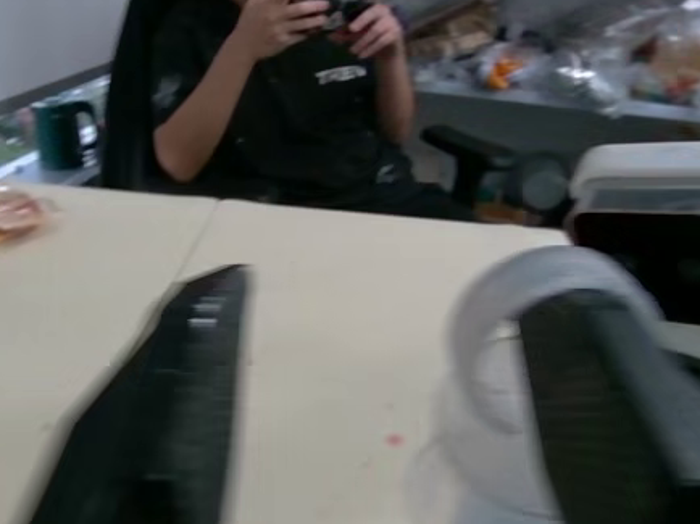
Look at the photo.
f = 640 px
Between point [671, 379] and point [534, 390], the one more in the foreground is point [671, 379].
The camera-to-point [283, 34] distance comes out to 88 cm.
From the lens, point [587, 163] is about 18 cm away.
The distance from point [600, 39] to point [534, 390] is 160 cm.
